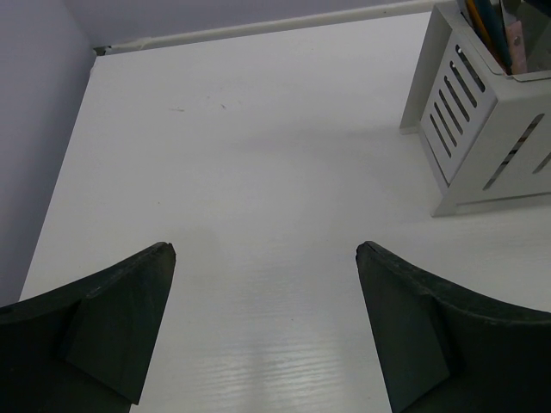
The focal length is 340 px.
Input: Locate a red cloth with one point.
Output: no red cloth in this image
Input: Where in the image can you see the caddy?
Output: (465,120)
